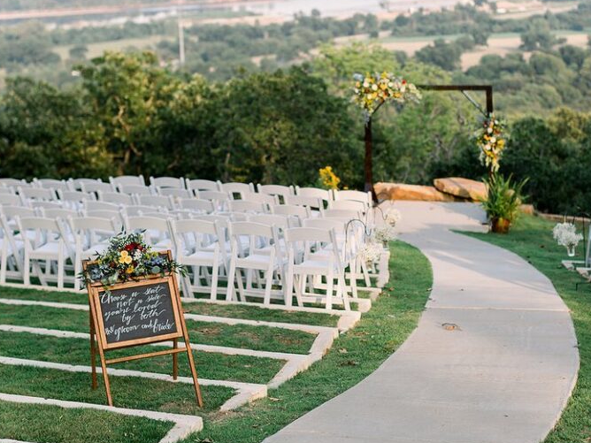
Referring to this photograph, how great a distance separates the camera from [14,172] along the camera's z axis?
1154 inches

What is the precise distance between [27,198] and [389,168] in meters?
18.9

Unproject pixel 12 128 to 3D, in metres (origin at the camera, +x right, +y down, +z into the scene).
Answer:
(-8.46, -2.79, 28.93)

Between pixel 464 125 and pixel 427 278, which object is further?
pixel 464 125

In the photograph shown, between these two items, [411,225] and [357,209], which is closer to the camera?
[357,209]

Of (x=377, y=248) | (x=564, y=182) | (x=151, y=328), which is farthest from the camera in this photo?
(x=564, y=182)

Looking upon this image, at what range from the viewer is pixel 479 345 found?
8.62m

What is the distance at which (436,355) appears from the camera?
27.3ft

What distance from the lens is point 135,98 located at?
99.0ft

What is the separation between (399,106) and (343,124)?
27941mm

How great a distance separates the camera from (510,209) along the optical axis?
17.7 meters

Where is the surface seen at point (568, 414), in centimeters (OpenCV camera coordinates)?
(195, 138, 675)

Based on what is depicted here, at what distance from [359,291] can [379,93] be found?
7040 mm

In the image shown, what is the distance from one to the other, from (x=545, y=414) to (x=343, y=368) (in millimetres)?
1973

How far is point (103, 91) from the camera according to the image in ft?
99.8

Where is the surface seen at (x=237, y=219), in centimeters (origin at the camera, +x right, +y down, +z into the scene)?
(-73, -2, 1206)

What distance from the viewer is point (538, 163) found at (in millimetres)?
24454

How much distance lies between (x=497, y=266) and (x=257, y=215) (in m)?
3.79

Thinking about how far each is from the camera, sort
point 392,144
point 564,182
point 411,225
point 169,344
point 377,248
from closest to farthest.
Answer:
point 169,344 < point 377,248 < point 411,225 < point 564,182 < point 392,144

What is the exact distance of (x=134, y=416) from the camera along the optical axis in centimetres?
676

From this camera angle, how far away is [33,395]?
23.8 ft

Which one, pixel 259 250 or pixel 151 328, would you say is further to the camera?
pixel 259 250

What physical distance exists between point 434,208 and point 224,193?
8.17 m
